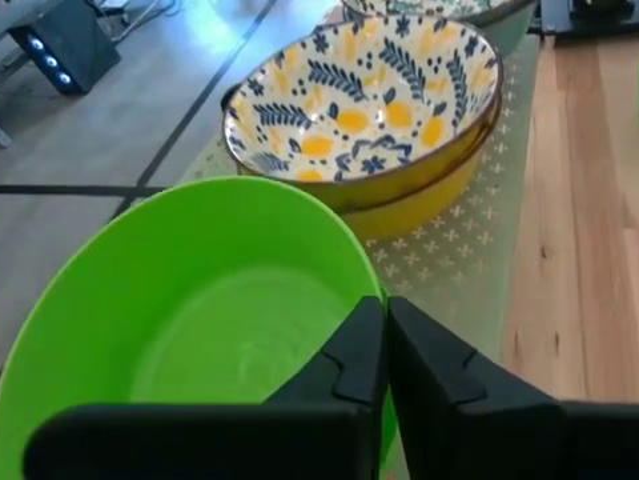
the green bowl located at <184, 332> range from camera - 16 cm
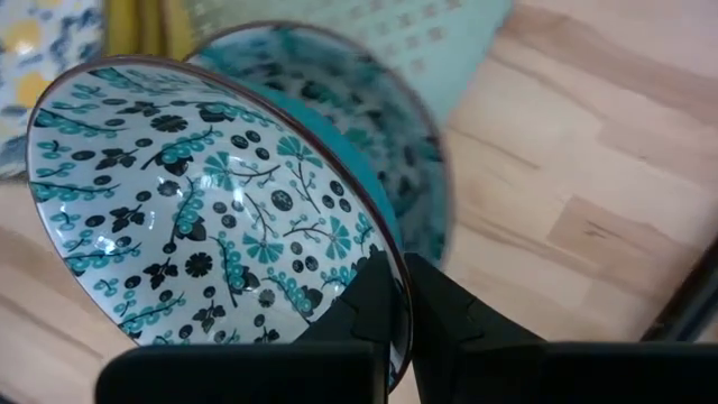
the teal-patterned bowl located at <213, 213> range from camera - 15 cm
